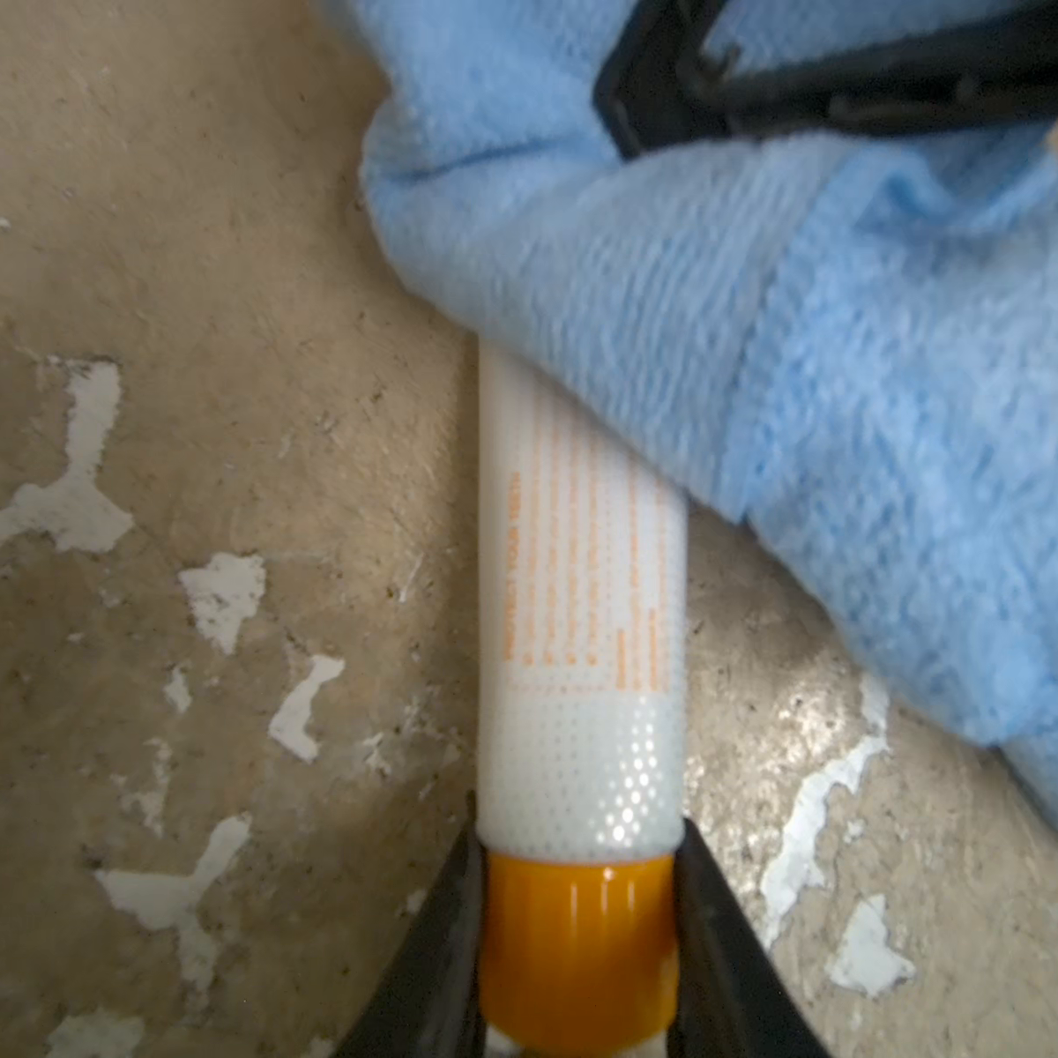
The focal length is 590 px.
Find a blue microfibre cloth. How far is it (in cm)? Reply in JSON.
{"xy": [829, 314], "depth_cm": 6.9}
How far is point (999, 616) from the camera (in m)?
0.074
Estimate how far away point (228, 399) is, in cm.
10.9
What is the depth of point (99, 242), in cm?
11.1
